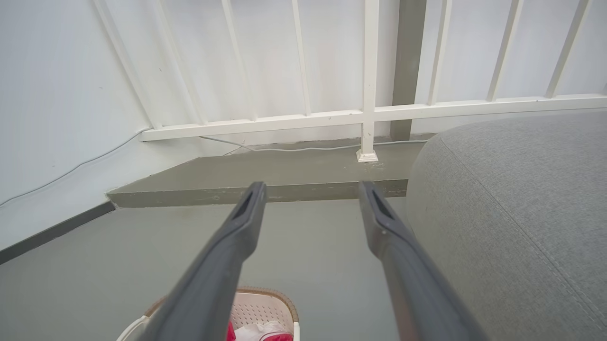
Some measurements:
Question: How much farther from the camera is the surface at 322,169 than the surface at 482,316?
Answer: 0.563 metres

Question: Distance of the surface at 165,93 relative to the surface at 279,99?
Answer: 0.443 metres

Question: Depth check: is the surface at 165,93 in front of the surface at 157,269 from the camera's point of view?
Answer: no

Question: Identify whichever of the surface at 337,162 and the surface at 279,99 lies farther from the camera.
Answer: the surface at 279,99

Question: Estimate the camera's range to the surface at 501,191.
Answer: 0.299 metres

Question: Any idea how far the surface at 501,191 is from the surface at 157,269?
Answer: 0.796 metres

